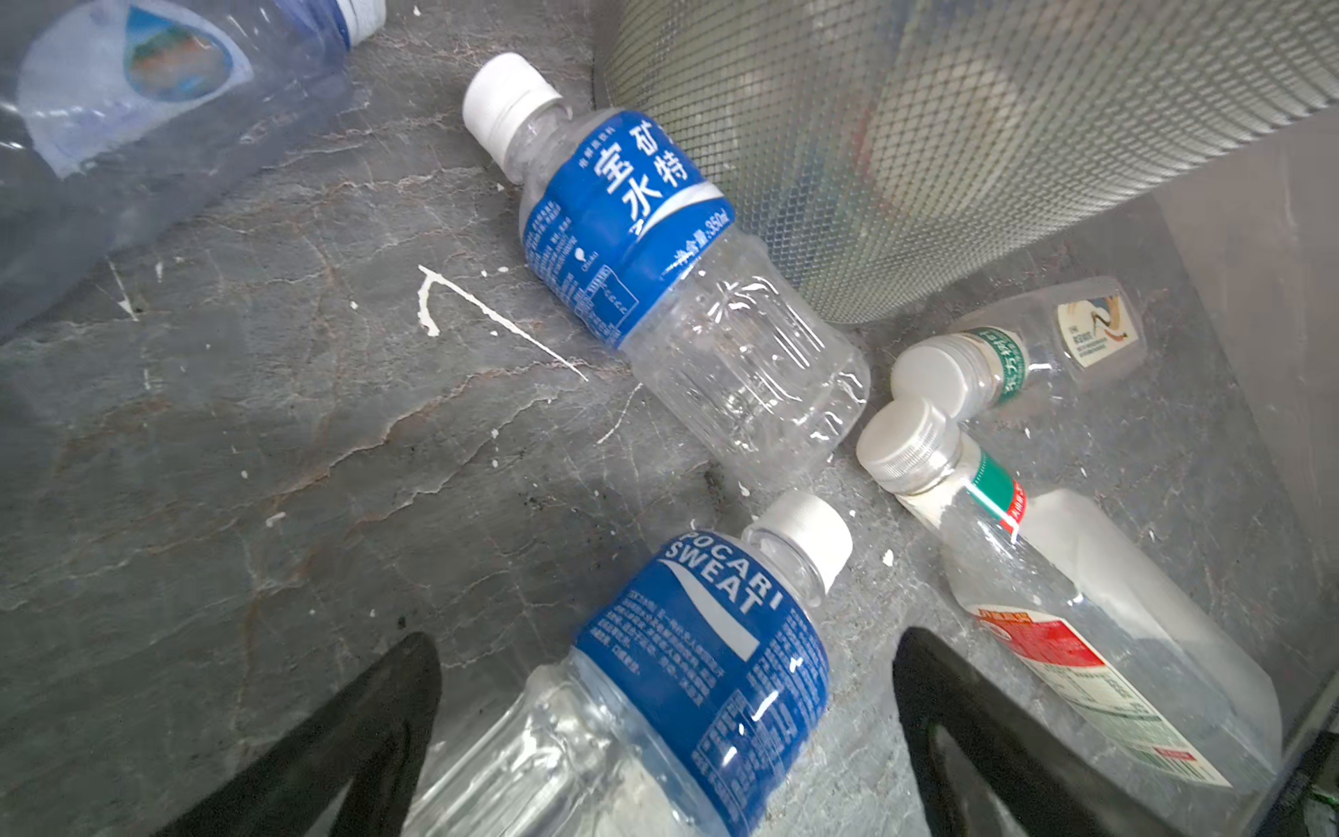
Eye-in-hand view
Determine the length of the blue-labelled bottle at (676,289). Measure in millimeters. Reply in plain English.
The length of the blue-labelled bottle at (676,289) is about 161 mm.
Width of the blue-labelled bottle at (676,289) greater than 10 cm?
no
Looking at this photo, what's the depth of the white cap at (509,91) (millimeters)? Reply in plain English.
The camera sees the white cap at (509,91) at a depth of 152 mm.
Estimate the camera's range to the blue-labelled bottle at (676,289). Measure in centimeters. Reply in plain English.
The blue-labelled bottle at (676,289) appears at a camera distance of 14.5 cm.
